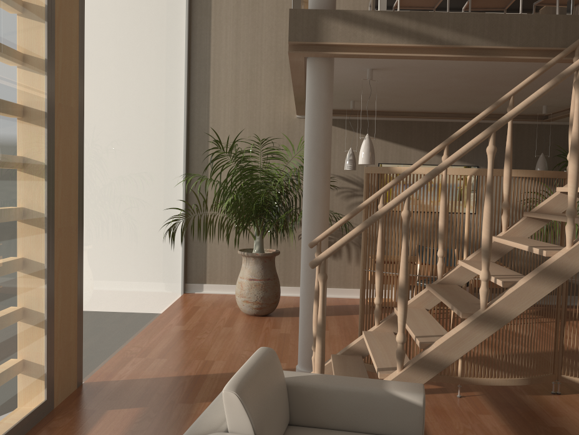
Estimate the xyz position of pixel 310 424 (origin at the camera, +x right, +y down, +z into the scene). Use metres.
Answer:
(0.10, 0.95, 2.54)

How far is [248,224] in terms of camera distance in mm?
6069

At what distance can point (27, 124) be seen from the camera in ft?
10.3

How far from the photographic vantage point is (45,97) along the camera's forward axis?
3.36 metres

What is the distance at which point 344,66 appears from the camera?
4.58 metres

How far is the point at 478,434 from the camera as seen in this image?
3.37 metres

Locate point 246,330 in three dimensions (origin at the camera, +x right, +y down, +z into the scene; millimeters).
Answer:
(-433, 1148, 5613)

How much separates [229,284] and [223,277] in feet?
0.45

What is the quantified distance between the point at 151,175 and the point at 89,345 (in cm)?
208

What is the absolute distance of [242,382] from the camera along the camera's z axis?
6.93 ft

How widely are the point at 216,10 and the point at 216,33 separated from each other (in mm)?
289

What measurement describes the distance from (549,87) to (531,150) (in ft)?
15.9

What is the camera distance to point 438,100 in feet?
20.4

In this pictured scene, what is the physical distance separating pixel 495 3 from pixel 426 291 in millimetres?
2799

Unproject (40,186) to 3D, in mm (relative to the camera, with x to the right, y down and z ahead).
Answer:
(-1492, -185, 3324)

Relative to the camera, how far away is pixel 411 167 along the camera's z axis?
3735 millimetres

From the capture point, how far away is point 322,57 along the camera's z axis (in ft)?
12.9

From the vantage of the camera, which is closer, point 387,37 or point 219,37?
point 387,37

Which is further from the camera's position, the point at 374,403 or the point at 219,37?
the point at 219,37

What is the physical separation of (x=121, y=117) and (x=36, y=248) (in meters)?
1.79

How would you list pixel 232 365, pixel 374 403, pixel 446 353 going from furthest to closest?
pixel 232 365 → pixel 446 353 → pixel 374 403

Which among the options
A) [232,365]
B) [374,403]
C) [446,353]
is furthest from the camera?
[232,365]

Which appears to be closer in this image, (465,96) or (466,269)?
(466,269)
